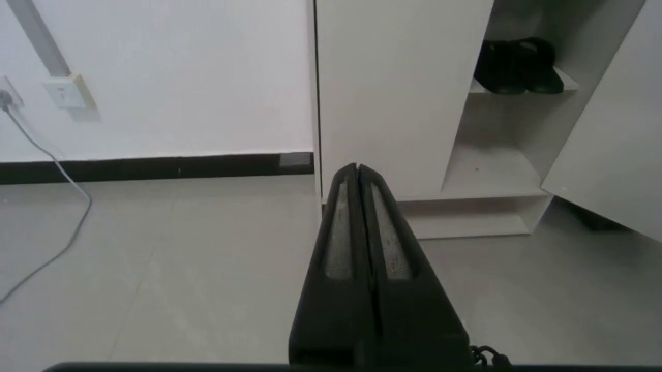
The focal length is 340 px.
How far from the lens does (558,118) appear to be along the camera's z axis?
588 millimetres

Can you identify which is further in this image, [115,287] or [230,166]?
[230,166]

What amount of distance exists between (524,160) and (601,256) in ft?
0.80

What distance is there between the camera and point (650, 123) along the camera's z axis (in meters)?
0.47

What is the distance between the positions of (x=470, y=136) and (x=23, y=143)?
3.314 feet

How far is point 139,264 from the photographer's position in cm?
67.5

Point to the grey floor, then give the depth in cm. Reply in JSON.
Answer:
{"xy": [155, 269], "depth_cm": 66.4}

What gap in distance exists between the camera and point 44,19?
0.61 meters

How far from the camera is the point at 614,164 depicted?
0.52 m

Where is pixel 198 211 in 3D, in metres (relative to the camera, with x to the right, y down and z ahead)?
(-0.296, 0.046, 0.774)

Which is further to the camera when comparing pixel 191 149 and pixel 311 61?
pixel 191 149

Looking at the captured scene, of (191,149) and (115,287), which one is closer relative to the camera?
(115,287)

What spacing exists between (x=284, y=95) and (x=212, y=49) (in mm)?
165

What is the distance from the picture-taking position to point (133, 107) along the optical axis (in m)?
0.73

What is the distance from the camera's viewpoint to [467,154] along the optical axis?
70.9 centimetres

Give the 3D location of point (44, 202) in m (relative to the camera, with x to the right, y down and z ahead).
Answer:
(-0.671, 0.026, 0.803)

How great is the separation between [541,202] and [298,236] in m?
0.48

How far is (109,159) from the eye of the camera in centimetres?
80.6
